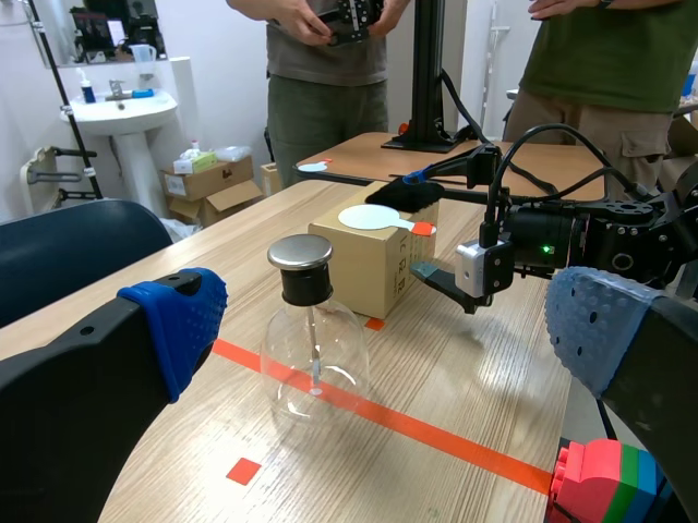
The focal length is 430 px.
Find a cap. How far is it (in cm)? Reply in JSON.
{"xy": [301, 256], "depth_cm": 30.7}
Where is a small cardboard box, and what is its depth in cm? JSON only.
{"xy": [207, 211], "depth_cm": 231.0}
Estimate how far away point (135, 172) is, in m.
2.310
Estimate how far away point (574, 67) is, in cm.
102.0
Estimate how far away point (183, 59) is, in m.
2.070
